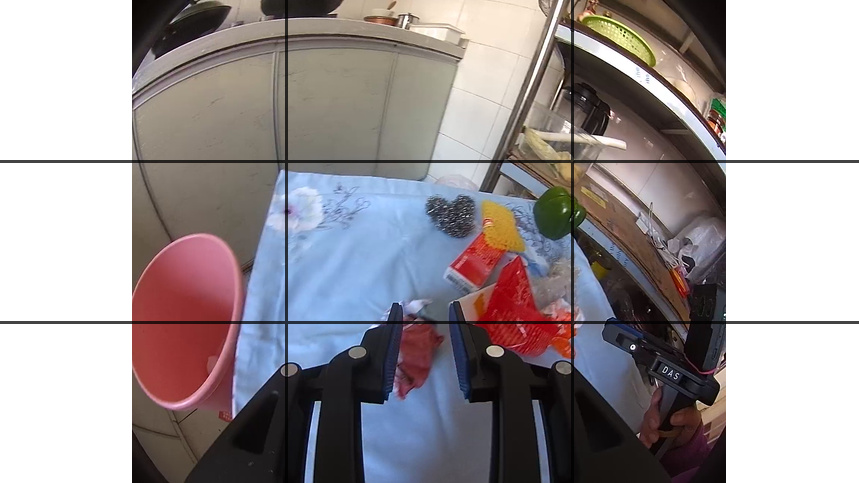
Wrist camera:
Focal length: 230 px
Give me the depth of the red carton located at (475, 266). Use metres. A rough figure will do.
approximately 0.25m
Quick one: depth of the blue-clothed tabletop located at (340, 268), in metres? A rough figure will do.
approximately 0.23m
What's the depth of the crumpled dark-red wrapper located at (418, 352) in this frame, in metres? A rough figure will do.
approximately 0.15m
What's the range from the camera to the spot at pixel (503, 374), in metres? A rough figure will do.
approximately 0.06m
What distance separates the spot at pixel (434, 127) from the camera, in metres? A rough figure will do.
approximately 0.96m
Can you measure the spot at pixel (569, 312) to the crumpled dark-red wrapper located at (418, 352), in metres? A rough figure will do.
approximately 0.18m
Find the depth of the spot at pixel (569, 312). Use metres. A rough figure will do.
approximately 0.22m
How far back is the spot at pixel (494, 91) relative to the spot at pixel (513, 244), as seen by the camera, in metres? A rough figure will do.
approximately 0.47m
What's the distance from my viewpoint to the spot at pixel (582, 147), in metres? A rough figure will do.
approximately 0.46m
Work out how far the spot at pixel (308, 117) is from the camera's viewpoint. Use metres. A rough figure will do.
approximately 0.49m
